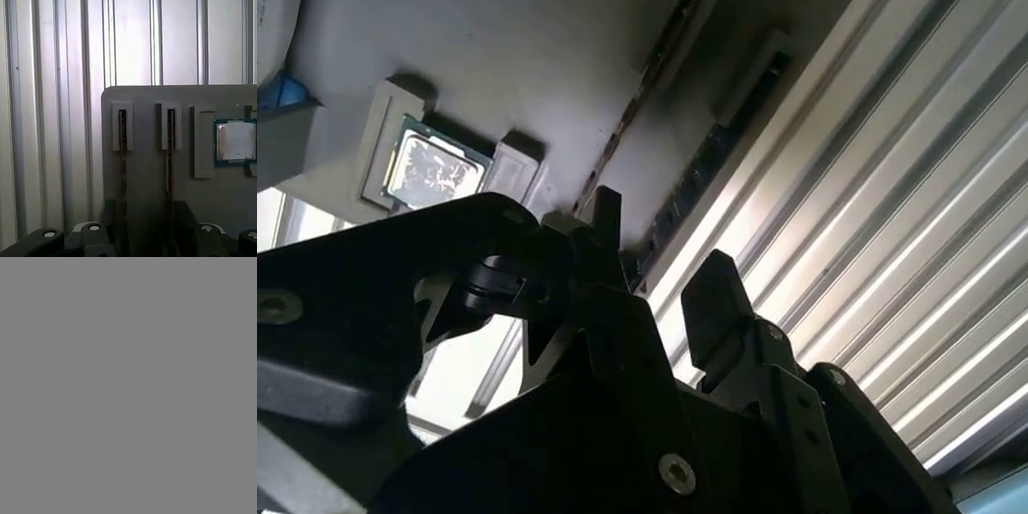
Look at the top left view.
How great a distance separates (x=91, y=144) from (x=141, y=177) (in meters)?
0.051

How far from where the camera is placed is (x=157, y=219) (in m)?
0.218

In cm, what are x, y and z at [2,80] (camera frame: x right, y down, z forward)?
(-10.5, -4.0, 21.3)

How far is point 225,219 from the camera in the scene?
22.1 centimetres

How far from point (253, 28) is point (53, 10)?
170mm

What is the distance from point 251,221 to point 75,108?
0.179 m

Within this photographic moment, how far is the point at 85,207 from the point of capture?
0.731 ft

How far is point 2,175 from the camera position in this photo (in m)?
0.217

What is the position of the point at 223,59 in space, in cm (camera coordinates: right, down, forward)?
(8.1, -5.9, 22.1)

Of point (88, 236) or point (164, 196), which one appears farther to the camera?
point (164, 196)

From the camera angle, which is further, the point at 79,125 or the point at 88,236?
the point at 79,125

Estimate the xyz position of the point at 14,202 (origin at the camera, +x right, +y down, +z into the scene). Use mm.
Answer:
(-97, 63, 219)

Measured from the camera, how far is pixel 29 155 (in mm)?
218

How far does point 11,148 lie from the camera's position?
0.709 feet

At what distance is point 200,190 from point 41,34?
0.185 meters

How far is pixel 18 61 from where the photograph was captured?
0.213 metres

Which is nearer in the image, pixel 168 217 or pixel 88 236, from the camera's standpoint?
pixel 88 236

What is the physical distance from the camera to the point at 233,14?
0.720 feet

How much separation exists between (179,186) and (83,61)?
0.131 metres

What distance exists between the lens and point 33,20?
21.2 centimetres

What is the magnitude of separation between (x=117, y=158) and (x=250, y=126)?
10.9cm
